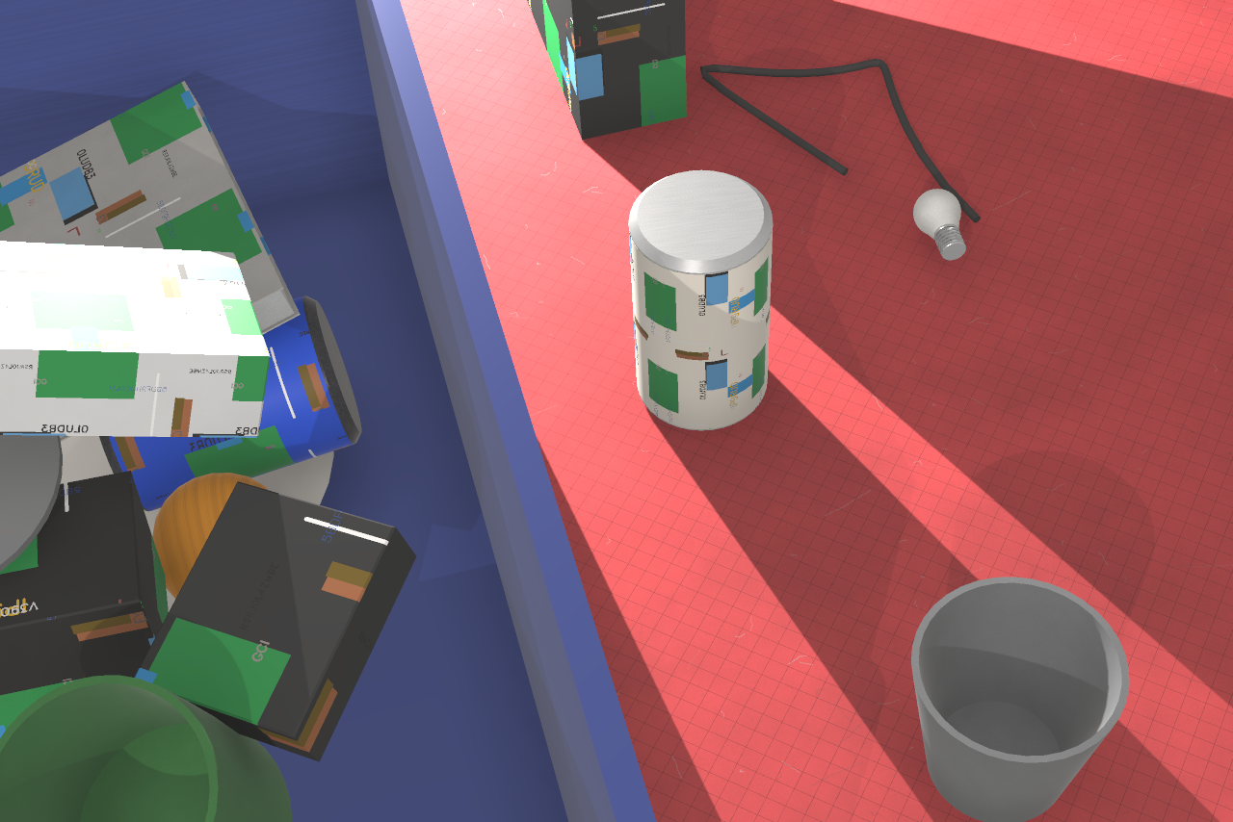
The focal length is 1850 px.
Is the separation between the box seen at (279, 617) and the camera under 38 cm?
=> no
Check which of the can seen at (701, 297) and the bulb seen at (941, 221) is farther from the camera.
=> the bulb
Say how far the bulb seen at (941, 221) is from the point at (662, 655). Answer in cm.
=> 29.3 cm
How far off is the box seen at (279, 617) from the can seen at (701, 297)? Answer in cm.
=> 26.1 cm
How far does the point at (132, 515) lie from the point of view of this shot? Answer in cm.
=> 73.8 cm
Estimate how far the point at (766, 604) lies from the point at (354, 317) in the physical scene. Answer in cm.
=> 27.6 cm
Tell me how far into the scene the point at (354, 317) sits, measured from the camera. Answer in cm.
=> 97.7 cm
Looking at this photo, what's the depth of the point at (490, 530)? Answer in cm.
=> 85.8 cm
